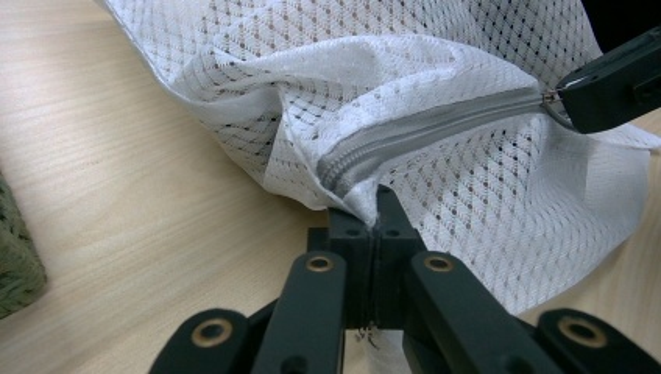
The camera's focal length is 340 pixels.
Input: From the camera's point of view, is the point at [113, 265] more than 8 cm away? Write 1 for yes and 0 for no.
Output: 1
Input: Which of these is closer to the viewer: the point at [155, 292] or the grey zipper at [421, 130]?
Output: grey zipper at [421, 130]
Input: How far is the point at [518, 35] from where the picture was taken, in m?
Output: 0.200
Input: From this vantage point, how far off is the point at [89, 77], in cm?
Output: 25.4
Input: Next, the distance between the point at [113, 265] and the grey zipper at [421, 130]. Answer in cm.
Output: 14.7
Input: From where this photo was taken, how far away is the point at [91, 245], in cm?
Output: 15.9
